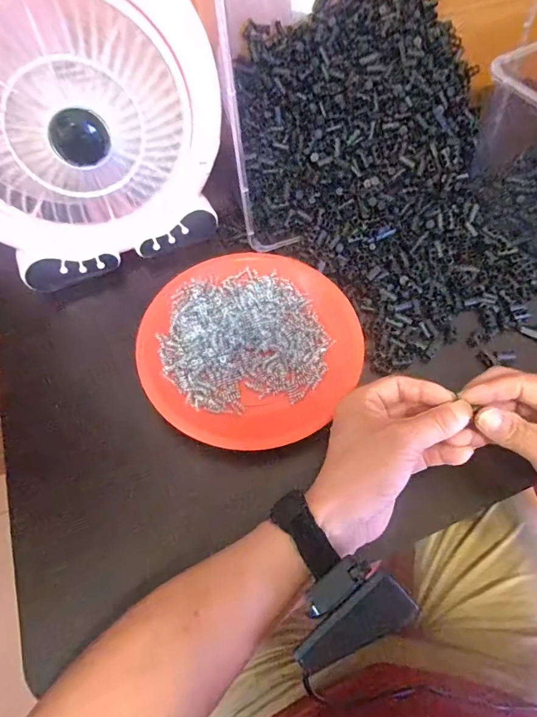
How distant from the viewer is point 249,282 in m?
0.395

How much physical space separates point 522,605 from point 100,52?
0.622m

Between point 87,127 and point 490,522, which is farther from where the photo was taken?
point 490,522

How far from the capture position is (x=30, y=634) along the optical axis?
0.891ft

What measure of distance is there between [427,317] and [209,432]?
0.773 ft

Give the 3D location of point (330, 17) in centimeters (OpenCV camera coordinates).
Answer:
(6.4, -34.8, 40.9)

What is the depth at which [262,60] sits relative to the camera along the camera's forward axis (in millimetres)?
414

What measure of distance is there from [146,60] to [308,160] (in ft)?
0.592

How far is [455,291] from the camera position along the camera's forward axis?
1.325ft

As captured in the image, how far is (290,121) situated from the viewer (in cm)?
42.1

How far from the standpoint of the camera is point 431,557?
0.482 metres

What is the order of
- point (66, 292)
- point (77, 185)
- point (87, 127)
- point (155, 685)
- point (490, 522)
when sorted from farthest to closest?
point (490, 522)
point (66, 292)
point (77, 185)
point (87, 127)
point (155, 685)

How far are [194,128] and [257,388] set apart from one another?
236 mm

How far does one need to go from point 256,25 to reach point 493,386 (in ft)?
1.347

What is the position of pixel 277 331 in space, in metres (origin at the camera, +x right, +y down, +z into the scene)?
(0.008, -0.025, 0.374)

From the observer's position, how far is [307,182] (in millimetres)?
418

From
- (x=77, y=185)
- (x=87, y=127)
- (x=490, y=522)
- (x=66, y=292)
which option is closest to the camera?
(x=87, y=127)

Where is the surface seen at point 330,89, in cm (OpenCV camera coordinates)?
(6.5, -27.9, 41.4)

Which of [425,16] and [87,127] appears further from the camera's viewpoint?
[425,16]

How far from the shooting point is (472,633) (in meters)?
0.414

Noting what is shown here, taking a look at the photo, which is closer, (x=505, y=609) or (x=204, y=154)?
(x=204, y=154)

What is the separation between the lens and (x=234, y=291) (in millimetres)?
390

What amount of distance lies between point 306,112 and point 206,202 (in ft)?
0.462
